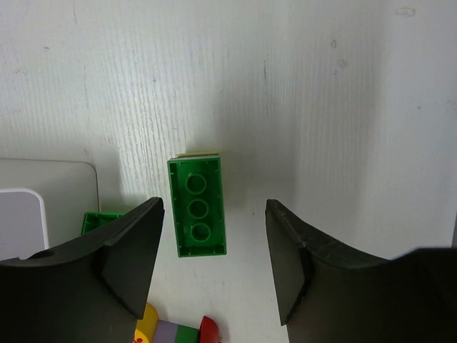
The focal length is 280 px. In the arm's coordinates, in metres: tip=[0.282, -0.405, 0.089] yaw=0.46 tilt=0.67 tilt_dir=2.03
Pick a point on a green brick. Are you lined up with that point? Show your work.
Green brick: at (198, 216)
Spot straight below the gripper: (214, 192)
Gap right in the image: about -0.010 m
Gap up in the image: about -0.015 m
Image right, in the arm's axes = (cos(yaw), sin(yaw)) = (cos(0.46), sin(0.46)) = (0.896, 0.444)
Image up, in the arm's axes = (-sin(yaw), cos(yaw)) = (-0.444, 0.896)
Move = gap right * image right + gap up * image up = -0.010 * (0.896, 0.444) + (-0.015) * (-0.444, 0.896) = (-0.002, -0.018) m
Goal = tip + move = (0.282, -0.405) + (-0.002, -0.018) = (0.280, -0.423) m
Length of the move = sqrt((-0.002)^2 + (-0.018)^2) = 0.018 m
Lined up (within 0.02 m)? 0.018 < 0.02, so yes
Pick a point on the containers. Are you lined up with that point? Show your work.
Containers: at (22, 215)
Spot straight below the gripper: (214, 192)
Gap right in the image: about -0.161 m
Gap up in the image: about -0.034 m
Image right, in the arm's axes = (cos(yaw), sin(yaw)) = (cos(0.46), sin(0.46)) = (0.896, 0.444)
Image up, in the arm's axes = (-sin(yaw), cos(yaw)) = (-0.444, 0.896)
Move = gap right * image right + gap up * image up = -0.161 * (0.896, 0.444) + (-0.034) * (-0.444, 0.896) = (-0.129, -0.102) m
Goal = tip + move = (0.282, -0.405) + (-0.129, -0.102) = (0.153, -0.507) m
Length of the move = sqrt((-0.129)^2 + (-0.102)^2) = 0.164 m
Lined up (within 0.02 m)? 0.164 >= 0.02, so no
